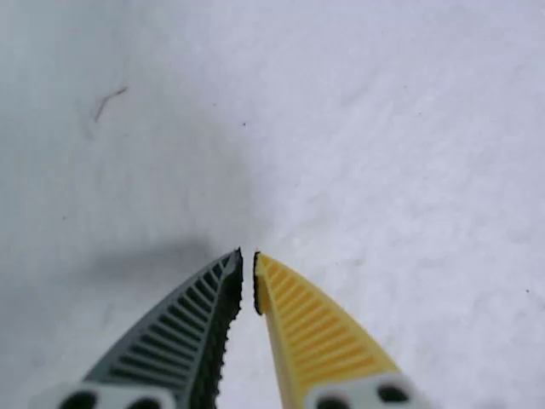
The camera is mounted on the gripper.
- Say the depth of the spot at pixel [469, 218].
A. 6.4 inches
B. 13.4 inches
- A
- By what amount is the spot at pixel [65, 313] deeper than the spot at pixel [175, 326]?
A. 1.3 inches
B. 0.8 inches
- A
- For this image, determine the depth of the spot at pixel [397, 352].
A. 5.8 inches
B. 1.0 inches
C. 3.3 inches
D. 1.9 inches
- A
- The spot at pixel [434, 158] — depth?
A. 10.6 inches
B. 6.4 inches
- B
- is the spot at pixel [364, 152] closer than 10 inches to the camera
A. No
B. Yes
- B
